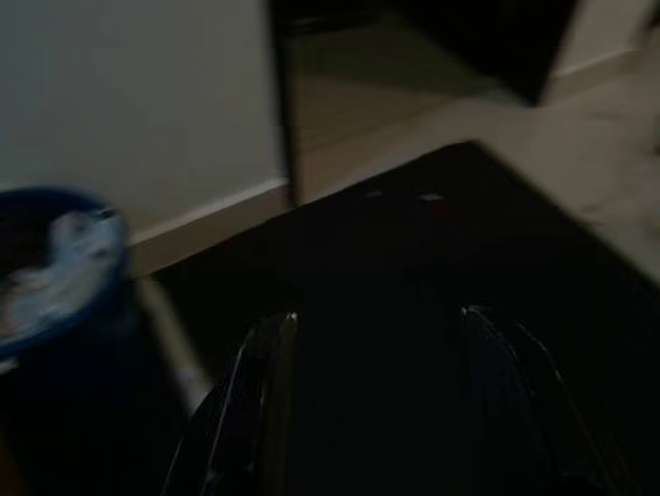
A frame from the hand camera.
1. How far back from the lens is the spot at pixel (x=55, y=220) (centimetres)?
74 cm.
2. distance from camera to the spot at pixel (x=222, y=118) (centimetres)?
88 cm.
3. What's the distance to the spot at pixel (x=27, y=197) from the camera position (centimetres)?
73 cm.
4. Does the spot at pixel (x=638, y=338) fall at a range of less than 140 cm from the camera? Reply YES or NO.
YES.
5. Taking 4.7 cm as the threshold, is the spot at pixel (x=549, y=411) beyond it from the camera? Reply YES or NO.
YES.
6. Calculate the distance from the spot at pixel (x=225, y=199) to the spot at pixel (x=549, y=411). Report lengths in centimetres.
95 cm.
